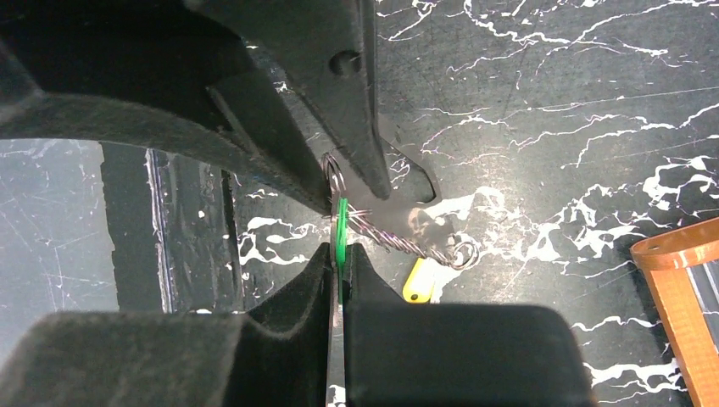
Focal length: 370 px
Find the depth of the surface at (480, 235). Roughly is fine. 27 centimetres.
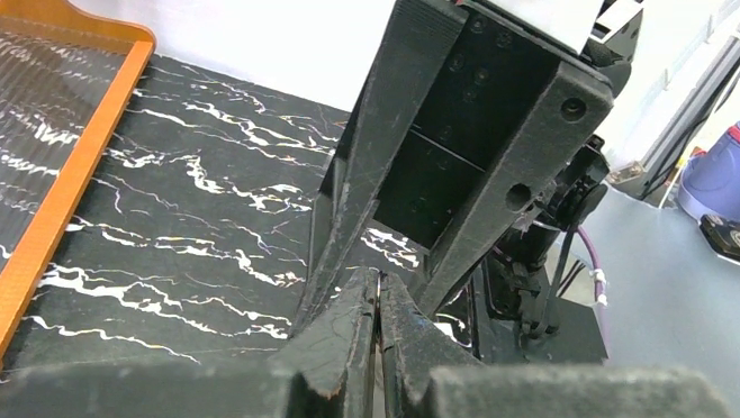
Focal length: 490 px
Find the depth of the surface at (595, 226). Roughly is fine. 62 centimetres.
